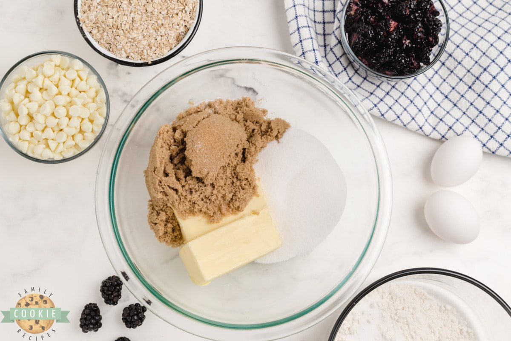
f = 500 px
In camera coordinates, the white egg at column 452, row 217 has a depth of 0.465 m.
The estimated depth of the loose blackberry on counter at column 111, row 290 from the camera is 0.467 m.
Relative to the camera, the stick of butter at column 230, row 247 sits at a depth of 0.415 m.
The range from the camera to the brown sugar mound at column 206, row 163 is 0.405 m.
The 3D distance between the stick of butter at column 230, row 247 and the loose blackberry on counter at column 111, row 290 comes to 0.133 m.
The estimated depth of the white granulated sugar at column 299, row 192 from the camera is 0.435 m.
The camera sees the surface at column 315, row 218 at a depth of 0.438 m.
